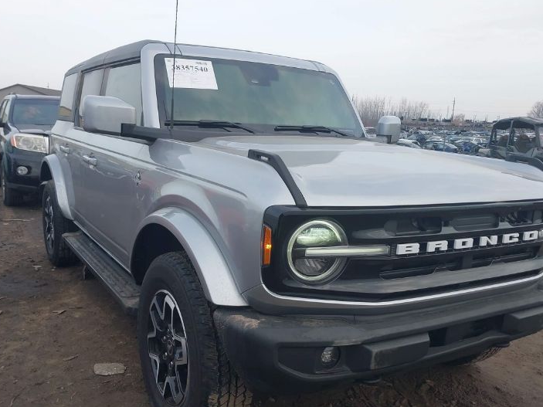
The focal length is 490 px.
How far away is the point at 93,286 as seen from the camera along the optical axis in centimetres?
460

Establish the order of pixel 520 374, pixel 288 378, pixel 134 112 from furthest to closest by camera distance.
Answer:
pixel 520 374 → pixel 134 112 → pixel 288 378

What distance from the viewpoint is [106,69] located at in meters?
3.96

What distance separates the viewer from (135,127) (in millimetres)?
2751

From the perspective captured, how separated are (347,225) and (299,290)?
311 millimetres

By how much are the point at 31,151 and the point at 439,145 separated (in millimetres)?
18578

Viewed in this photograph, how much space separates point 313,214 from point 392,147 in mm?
1591

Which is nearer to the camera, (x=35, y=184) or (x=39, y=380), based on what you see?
(x=39, y=380)

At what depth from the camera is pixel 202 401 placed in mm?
2076

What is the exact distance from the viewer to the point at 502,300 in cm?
230

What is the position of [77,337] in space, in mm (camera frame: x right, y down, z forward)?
(-1439, 997, 3532)

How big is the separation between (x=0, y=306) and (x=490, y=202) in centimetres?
387

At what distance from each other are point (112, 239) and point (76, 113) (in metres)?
1.85

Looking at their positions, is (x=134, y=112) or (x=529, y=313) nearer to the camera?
(x=529, y=313)

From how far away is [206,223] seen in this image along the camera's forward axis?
2.17 metres

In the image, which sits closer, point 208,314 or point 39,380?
point 208,314

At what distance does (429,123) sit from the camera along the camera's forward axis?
102 feet

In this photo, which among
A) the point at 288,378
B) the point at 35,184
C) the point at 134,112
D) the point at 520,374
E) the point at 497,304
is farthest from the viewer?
the point at 35,184

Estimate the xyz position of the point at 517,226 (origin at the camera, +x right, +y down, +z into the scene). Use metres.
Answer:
(1.14, 0.11, 2.31)

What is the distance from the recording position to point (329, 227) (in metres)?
1.87

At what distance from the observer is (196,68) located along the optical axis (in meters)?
3.23

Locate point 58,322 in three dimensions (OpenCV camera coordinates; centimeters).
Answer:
(-170, 95, 379)

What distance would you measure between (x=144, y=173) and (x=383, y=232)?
1513 millimetres
